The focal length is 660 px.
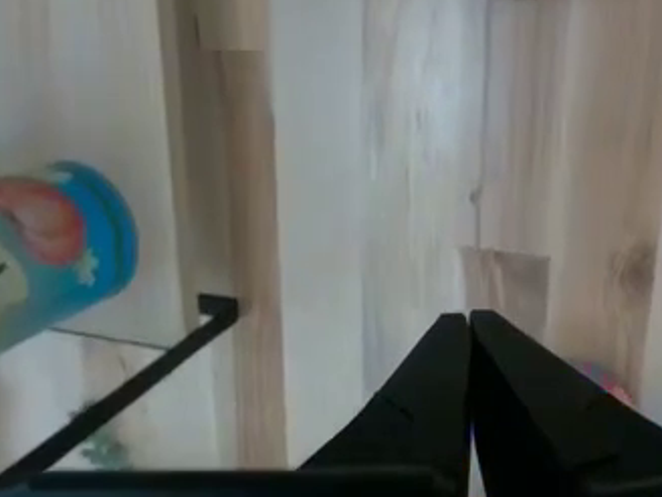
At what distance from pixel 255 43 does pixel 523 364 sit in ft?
0.831

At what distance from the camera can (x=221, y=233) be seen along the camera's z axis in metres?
0.339

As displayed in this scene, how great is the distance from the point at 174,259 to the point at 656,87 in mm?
214

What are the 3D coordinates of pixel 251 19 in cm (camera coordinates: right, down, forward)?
(-3.6, -10.4, 30.0)

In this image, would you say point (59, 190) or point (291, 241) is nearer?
point (59, 190)

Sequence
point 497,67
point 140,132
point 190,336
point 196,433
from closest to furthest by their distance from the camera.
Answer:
point 497,67, point 140,132, point 190,336, point 196,433

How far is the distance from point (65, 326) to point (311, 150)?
0.488ft

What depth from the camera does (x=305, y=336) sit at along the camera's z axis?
0.337 m

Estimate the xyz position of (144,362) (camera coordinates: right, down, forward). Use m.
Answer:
(-0.104, 0.064, 0.383)

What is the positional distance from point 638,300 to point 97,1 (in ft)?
0.846

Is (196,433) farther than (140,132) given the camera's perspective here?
Yes

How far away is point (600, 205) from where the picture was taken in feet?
0.865

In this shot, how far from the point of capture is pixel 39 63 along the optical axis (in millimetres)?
294

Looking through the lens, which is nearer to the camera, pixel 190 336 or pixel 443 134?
pixel 443 134

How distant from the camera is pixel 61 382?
1.352 ft

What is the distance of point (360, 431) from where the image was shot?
0.218 ft

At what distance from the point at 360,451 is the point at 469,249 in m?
0.238

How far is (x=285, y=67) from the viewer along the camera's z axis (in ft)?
0.985

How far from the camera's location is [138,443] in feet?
1.323

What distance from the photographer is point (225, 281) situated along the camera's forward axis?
1.137 feet

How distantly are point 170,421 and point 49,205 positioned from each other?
6.63 inches

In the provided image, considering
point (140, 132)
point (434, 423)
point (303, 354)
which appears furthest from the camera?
point (303, 354)

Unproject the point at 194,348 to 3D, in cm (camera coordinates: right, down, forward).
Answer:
(-6.1, 4.6, 31.0)
